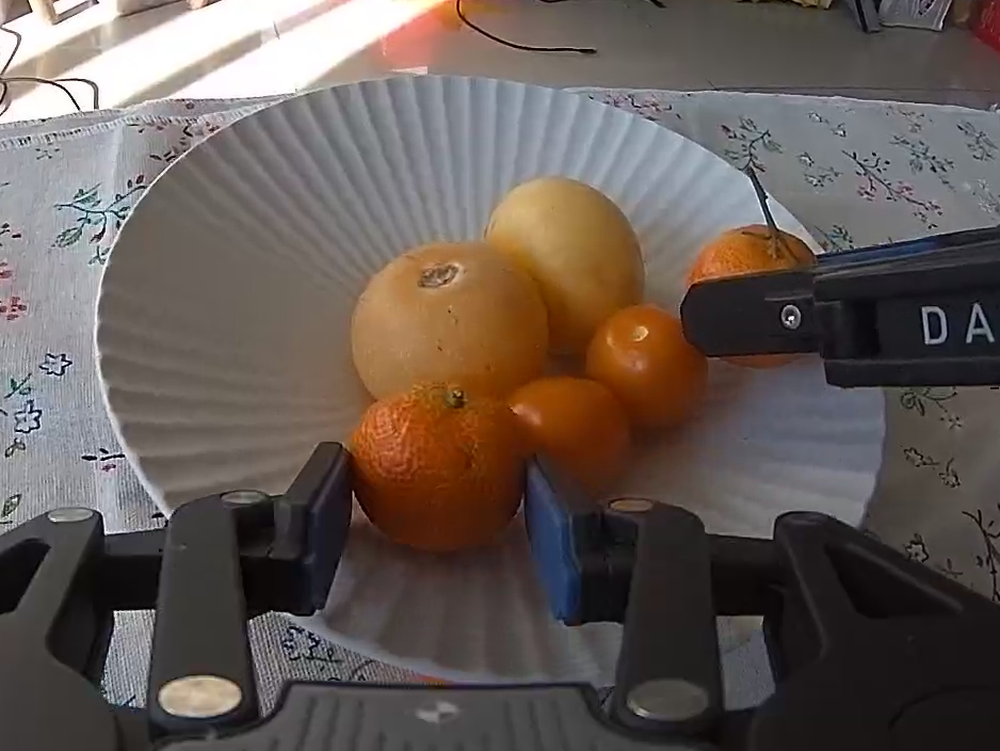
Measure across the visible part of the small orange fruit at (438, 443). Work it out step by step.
Physical span ≈ 3.4 cm
Opposite edges: (438, 385), (438, 552)
Span in pixels = 552 - 385 = 167 px
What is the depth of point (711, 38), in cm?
119.8
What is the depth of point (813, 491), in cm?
17.4
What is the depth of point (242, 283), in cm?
21.5
